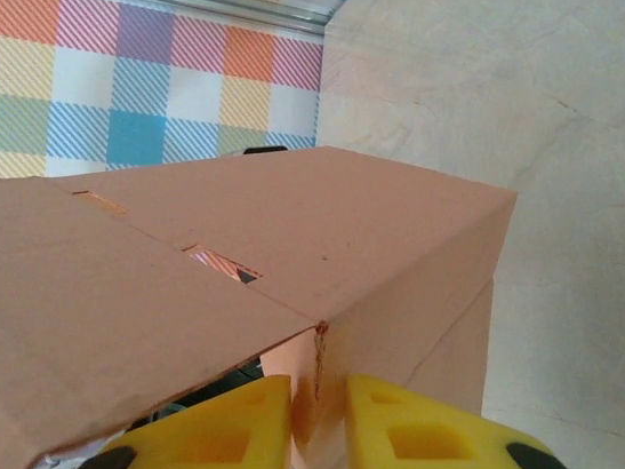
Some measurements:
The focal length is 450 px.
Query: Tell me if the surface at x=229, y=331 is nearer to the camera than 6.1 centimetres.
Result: no
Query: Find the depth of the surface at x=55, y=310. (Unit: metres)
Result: Depth: 0.076 metres.
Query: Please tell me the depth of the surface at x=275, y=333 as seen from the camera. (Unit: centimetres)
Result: Depth: 7.7 centimetres.
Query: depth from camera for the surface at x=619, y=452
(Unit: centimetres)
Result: I'd estimate 23.3 centimetres.
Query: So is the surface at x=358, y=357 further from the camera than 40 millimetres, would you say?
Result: yes
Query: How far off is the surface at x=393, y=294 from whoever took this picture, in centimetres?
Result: Roughly 10.5 centimetres.
